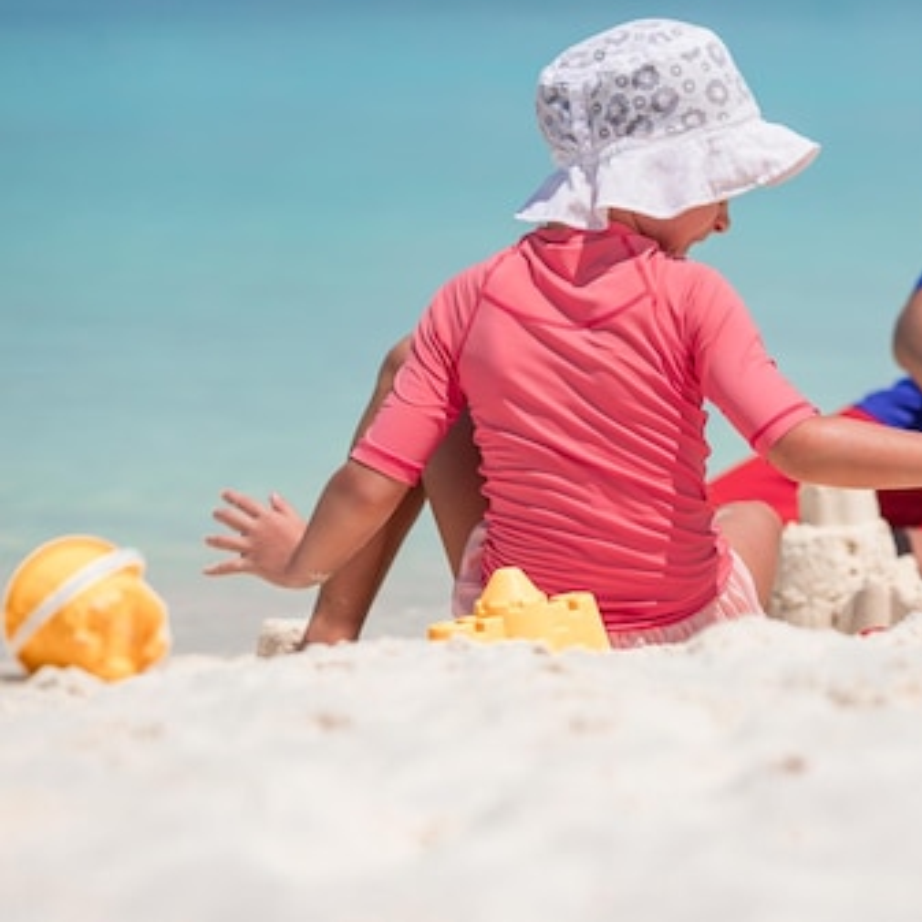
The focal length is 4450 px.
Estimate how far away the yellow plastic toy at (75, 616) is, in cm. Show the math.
Opposite edges: (0, 612), (167, 612)
Actual span ≈ 16.4 cm
Span in pixels = 167 - 0 = 167 px
Depth = focal length · actual span / span in pixels = 4450 · 16.4 / 167 = 437.0 cm
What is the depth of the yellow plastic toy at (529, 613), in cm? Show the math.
Opposite edges: (428, 629), (610, 643)
Actual span ≈ 20.3 cm
Span in pixels = √((610 - 428)² + (643 - 629)²) = 183 px
Depth = focal length · actual span / span in pixels = 4450 · 20.3 / 183 = 493.6 cm
